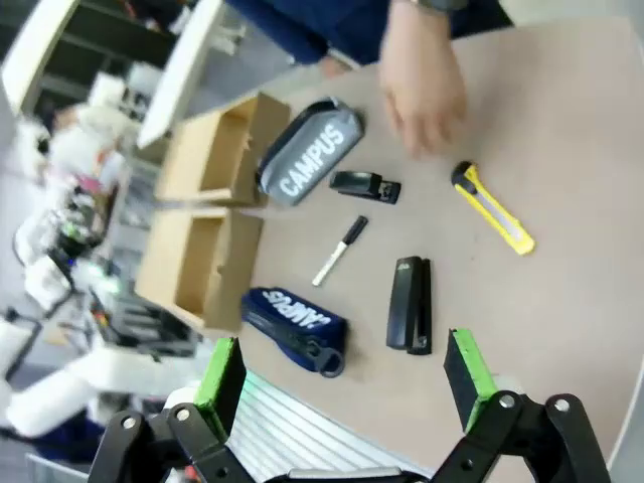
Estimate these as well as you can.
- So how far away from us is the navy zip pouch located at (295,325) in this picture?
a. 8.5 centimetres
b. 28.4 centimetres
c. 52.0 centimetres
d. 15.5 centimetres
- c
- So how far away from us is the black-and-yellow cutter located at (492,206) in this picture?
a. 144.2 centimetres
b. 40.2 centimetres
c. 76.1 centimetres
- b
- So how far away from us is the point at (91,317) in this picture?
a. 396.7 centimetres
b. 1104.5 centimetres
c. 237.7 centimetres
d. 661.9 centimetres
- c
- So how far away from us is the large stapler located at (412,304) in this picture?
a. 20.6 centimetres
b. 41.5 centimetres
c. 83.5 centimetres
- b
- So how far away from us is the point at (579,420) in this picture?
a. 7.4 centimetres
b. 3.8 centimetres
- a
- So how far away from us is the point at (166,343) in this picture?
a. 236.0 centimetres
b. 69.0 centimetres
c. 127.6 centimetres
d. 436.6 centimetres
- a
